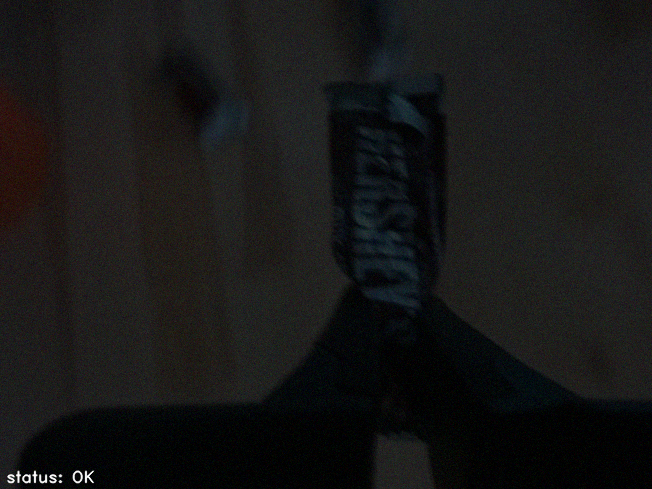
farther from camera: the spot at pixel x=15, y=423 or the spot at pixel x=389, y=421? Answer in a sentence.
Measured from the camera, the farther of the spot at pixel x=15, y=423 and the spot at pixel x=389, y=421 is the spot at pixel x=15, y=423.
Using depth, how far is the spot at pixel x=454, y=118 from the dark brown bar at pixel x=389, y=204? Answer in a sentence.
The spot at pixel x=454, y=118 and the dark brown bar at pixel x=389, y=204 sit about 167 mm from each other.
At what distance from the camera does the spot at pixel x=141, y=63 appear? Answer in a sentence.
By my estimate, the spot at pixel x=141, y=63 is 295 mm from the camera.
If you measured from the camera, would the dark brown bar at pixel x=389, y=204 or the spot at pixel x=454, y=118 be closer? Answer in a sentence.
Between the dark brown bar at pixel x=389, y=204 and the spot at pixel x=454, y=118, the one more in the foreground is the dark brown bar at pixel x=389, y=204.
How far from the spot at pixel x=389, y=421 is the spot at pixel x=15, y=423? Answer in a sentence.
The actual distance between the spot at pixel x=15, y=423 and the spot at pixel x=389, y=421 is close to 238 mm.
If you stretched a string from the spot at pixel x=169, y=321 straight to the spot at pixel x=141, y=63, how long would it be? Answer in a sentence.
A string stretched from the spot at pixel x=169, y=321 to the spot at pixel x=141, y=63 would measure 169 mm.
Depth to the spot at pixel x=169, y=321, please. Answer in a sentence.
The picture puts the spot at pixel x=169, y=321 at a depth of 244 mm.
